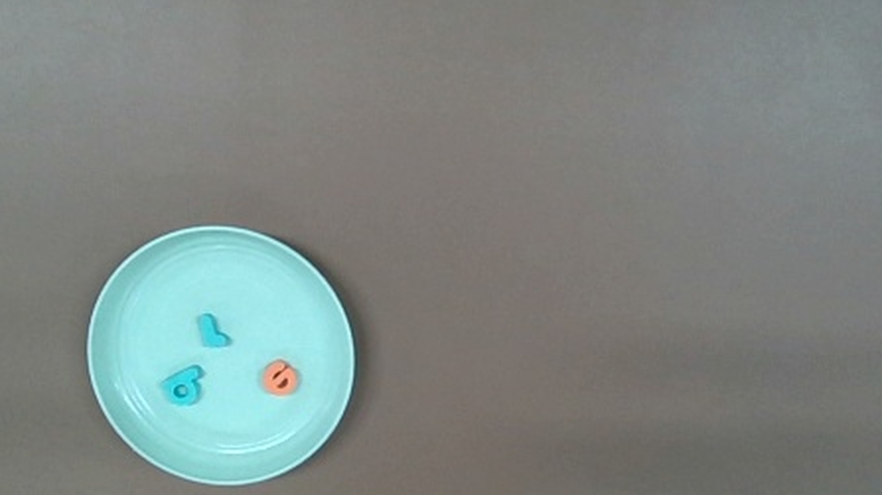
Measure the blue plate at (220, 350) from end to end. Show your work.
Actual size ≈ 19.8 cm
Edges: (87, 355), (354, 355)
Size in pixels = 354 - 87 = 267 px
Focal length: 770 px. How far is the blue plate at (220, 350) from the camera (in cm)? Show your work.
Distance = focal length × actual size / size in pixels = 770 × 19.8 / 267 = 57.1 cm
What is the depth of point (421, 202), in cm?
56.1
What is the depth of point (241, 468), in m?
0.586
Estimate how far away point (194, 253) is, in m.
0.566
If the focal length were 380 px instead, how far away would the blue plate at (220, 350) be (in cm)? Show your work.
Distance = focal length × actual size / size in pixels = 380 × 19.8 / 267 = 28.2 cm
